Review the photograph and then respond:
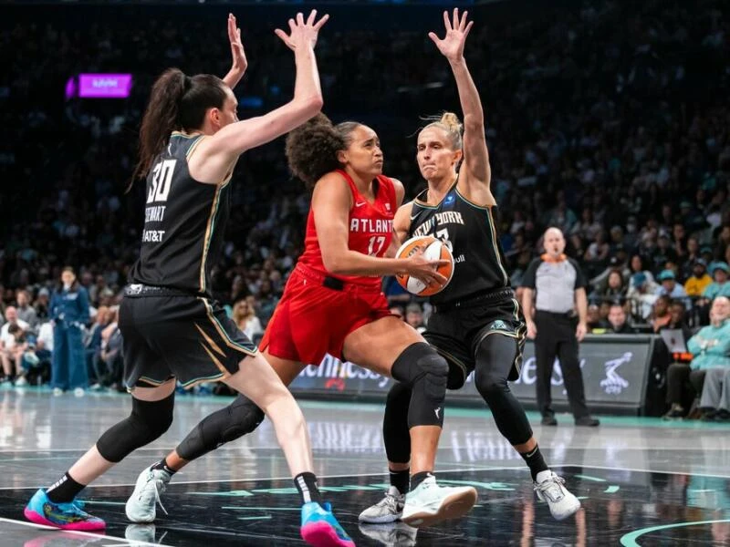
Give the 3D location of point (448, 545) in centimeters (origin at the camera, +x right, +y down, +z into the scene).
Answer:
(38, 123, 523)

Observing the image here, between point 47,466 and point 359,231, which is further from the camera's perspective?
point 47,466

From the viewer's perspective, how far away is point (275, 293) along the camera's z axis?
2139 cm

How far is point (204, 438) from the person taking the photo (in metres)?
5.89

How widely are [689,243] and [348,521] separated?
1321 centimetres

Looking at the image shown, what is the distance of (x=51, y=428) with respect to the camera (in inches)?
462

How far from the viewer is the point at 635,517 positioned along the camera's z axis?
6.10 metres

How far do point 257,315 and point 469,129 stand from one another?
45.2ft

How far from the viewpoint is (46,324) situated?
2175cm

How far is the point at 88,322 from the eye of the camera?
2045cm

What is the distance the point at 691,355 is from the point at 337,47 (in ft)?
61.0

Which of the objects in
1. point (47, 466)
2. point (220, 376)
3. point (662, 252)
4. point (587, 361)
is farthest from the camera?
point (662, 252)

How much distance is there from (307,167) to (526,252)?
14448mm

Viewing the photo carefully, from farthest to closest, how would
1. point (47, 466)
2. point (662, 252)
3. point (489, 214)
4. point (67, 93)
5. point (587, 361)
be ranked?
point (67, 93) → point (662, 252) → point (587, 361) → point (47, 466) → point (489, 214)

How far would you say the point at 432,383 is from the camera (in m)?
5.54

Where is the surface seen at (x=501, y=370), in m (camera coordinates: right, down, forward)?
(0.71, 0.51, 6.02)

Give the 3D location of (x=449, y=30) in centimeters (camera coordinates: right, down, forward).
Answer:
(45, -131, 621)

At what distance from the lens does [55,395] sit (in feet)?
62.1

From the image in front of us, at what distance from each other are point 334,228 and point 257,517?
1569mm

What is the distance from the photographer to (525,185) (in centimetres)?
2433

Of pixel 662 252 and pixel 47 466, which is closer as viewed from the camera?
pixel 47 466

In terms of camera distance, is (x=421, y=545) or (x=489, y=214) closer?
(x=421, y=545)

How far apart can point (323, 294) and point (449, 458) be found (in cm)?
384
